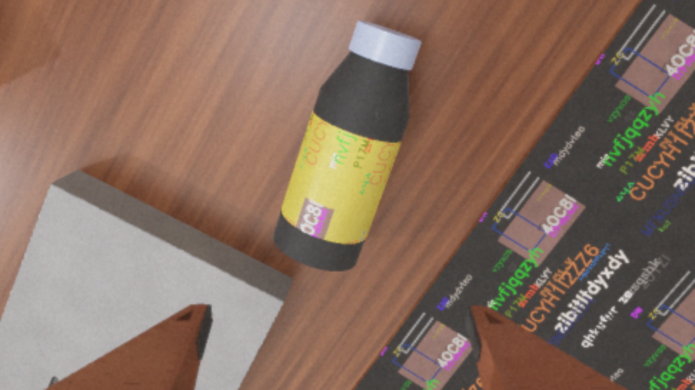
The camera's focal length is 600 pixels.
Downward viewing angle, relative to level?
71 degrees
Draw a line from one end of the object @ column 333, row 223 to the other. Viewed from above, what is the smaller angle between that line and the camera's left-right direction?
72 degrees
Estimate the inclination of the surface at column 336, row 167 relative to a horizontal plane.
6 degrees
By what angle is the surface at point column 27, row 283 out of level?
0 degrees
